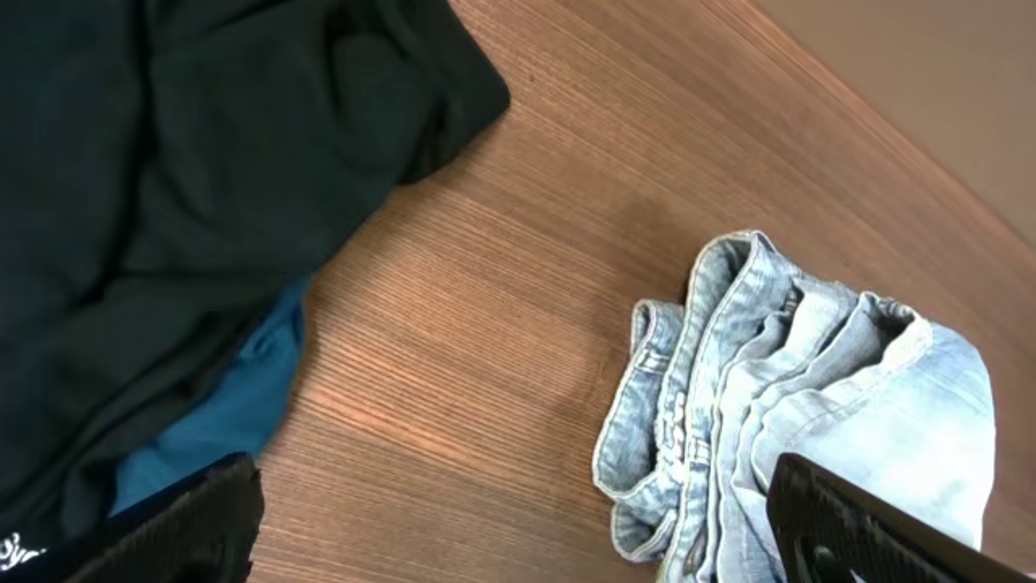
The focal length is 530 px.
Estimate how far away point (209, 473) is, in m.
0.081
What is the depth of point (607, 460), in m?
0.301
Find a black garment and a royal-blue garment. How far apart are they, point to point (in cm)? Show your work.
Black garment: at (220, 122), depth ≈ 18.7 cm
Royal-blue garment: at (229, 426), depth ≈ 21.8 cm
Difference across the image ≈ 11.8 cm
Depth difference = 21.8 - 18.7 = 3.1 cm
Straight-line distance = sqrt(difference across the image^2 + depth difference^2) = sqrt(11.8^2 + 3.1^2) = 12.2 cm
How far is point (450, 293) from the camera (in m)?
0.288
